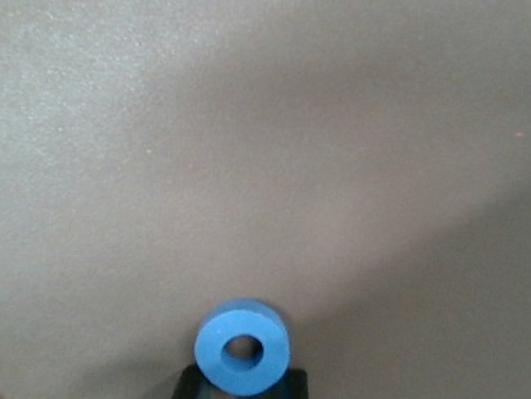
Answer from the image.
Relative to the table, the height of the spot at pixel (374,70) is 0.0 inches.
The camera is 5.6 inches above the table.
